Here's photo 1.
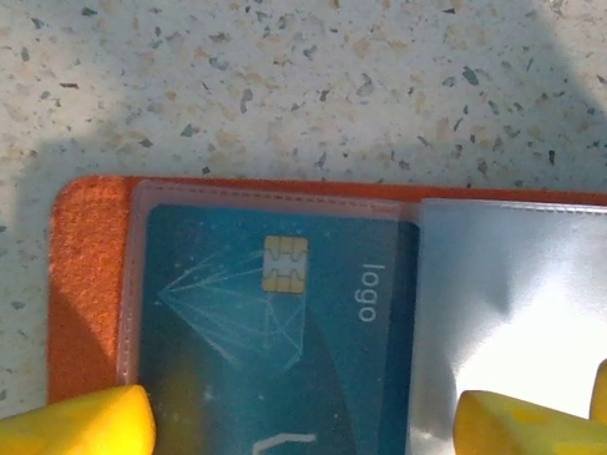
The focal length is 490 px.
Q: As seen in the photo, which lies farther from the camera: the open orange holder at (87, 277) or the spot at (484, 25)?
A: The spot at (484, 25).
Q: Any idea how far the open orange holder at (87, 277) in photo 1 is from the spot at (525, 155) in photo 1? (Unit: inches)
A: 4.1 inches.
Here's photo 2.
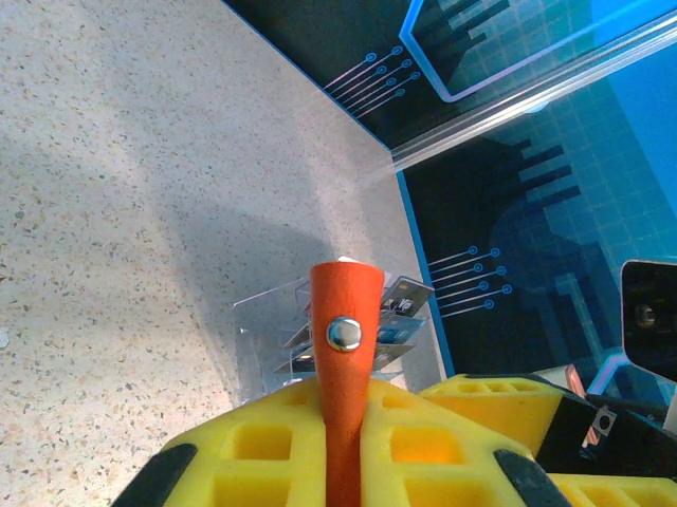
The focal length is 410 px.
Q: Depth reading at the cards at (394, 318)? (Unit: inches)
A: 15.9 inches.
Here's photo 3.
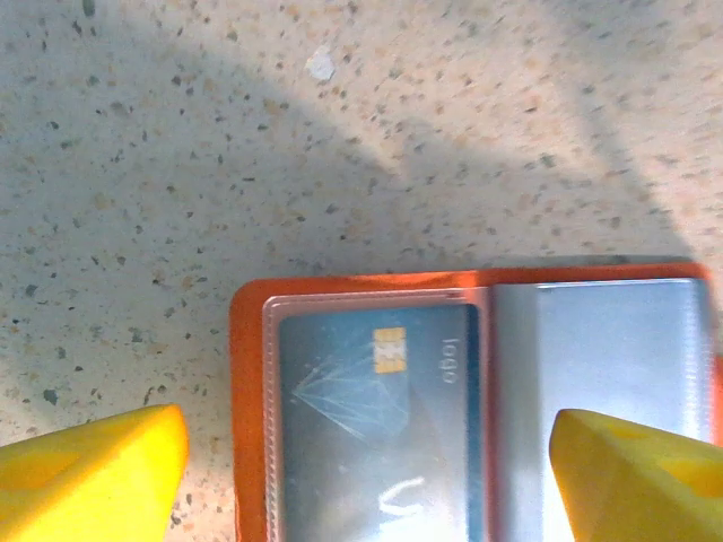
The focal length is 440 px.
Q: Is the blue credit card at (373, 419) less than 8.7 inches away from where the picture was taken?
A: Yes.
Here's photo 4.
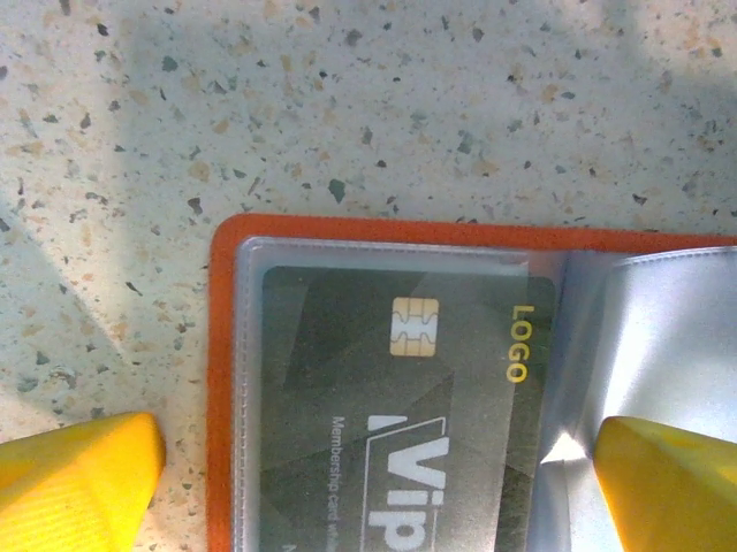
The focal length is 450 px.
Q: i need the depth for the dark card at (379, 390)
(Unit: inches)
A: 3.4 inches.
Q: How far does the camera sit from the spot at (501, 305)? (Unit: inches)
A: 3.4 inches.
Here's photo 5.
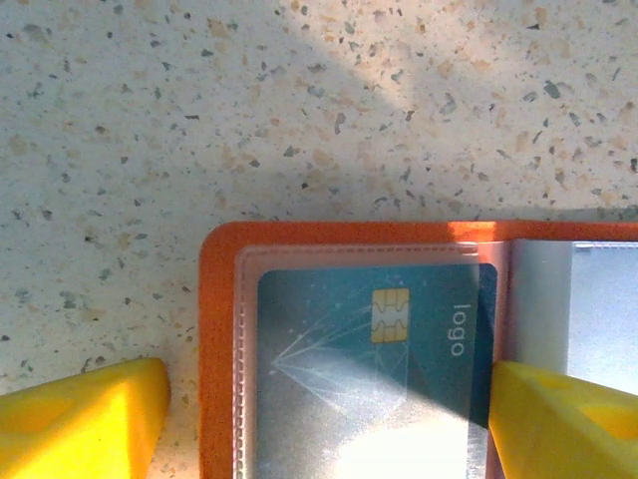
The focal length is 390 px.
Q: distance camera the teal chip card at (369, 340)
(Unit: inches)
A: 3.2 inches.
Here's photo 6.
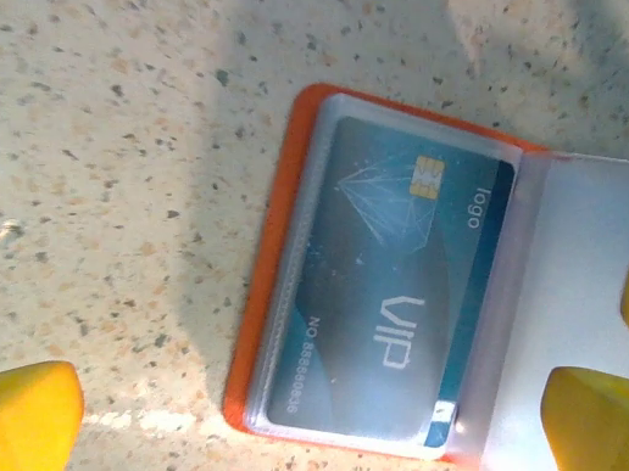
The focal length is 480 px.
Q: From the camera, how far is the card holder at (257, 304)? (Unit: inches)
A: 5.3 inches.
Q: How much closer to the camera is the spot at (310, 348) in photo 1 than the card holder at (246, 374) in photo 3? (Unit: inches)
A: 0.9 inches.
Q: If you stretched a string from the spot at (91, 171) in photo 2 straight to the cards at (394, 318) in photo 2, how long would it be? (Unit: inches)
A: 11.1 inches.
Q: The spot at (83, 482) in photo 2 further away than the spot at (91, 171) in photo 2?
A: No.
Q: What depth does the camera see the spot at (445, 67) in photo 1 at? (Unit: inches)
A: 4.5 inches.
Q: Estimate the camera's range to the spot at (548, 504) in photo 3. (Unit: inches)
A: 4.8 inches.
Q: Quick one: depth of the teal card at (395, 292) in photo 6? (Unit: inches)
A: 5.2 inches.
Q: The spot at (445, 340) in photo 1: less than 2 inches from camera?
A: No.
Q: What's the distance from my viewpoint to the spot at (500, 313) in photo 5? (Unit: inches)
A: 3.5 inches.
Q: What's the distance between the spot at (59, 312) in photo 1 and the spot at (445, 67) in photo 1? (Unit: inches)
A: 3.9 inches.
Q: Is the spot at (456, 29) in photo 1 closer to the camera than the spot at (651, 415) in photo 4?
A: No.
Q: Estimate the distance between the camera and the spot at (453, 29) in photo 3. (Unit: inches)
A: 5.1 inches.
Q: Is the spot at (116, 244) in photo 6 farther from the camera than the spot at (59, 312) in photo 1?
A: Yes.
